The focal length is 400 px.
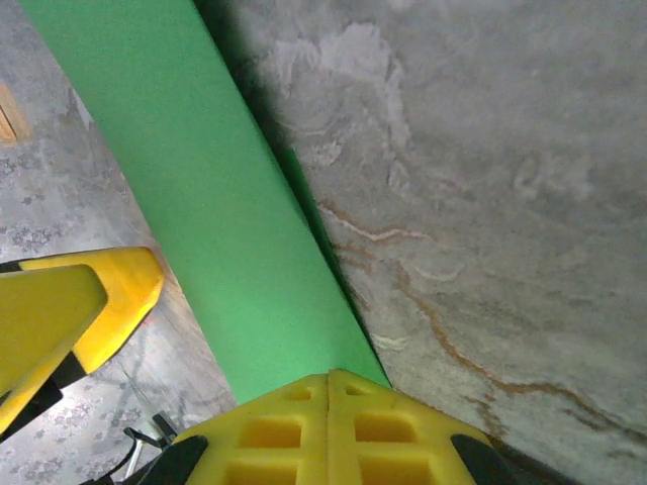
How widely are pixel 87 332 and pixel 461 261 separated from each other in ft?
0.58

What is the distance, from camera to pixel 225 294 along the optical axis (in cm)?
11.7

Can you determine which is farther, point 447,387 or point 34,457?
point 34,457

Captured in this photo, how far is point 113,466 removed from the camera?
27.05 inches

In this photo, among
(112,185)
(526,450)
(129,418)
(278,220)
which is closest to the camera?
(526,450)

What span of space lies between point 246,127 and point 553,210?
2.10 inches

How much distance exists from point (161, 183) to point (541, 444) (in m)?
0.11

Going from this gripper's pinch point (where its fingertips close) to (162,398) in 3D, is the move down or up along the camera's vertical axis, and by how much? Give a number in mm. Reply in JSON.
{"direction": "down", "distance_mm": 127}

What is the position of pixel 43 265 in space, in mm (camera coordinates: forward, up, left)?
(172, -10, 123)

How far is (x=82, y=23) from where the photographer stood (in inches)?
4.23

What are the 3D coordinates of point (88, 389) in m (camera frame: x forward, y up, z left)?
(0.665, -0.250, 0.402)

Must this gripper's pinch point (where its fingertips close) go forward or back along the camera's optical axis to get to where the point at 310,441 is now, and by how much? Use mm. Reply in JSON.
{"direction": "back", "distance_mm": 31}

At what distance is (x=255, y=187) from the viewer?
0.08 meters

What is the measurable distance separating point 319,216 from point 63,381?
0.568 ft

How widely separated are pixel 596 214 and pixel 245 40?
6.0 centimetres

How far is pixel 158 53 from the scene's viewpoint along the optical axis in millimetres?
83

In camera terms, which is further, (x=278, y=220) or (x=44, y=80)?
(x=44, y=80)

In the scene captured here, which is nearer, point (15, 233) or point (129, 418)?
point (15, 233)

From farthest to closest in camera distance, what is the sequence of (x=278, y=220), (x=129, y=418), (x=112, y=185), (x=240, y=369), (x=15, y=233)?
(x=129, y=418) → (x=15, y=233) → (x=112, y=185) → (x=240, y=369) → (x=278, y=220)

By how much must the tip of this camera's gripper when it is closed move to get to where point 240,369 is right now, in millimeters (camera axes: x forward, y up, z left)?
(46, -9, 31)

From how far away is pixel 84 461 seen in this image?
0.66m

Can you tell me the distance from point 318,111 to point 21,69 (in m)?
0.28

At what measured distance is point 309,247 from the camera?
0.08 meters

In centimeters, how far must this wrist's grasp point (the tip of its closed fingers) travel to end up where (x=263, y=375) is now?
3.8

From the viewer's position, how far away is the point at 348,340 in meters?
0.08

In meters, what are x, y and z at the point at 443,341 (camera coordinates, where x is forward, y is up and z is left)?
(0.062, -0.015, -0.019)

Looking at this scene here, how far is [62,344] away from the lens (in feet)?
0.38
